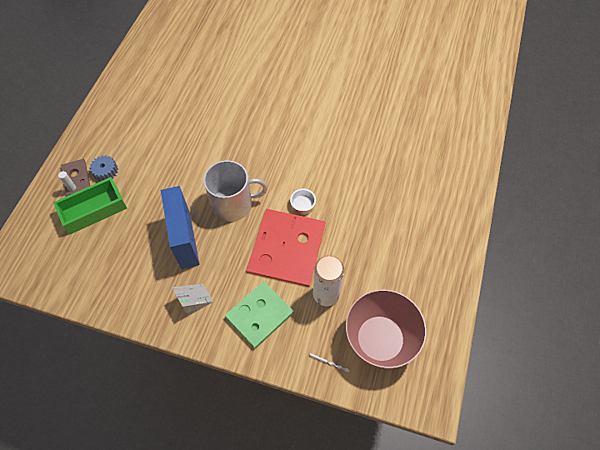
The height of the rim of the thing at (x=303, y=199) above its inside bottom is 1.9 centimeters.
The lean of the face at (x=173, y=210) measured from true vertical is 90 degrees.
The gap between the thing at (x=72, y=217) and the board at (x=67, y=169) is 1.7 centimeters.
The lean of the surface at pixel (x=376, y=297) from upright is 16 degrees.
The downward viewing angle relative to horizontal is 62 degrees.
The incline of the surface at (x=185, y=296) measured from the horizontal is 46 degrees.
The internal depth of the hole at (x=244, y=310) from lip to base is 0.4 centimeters.
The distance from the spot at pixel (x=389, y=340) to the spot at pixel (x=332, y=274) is 19.1 centimeters.
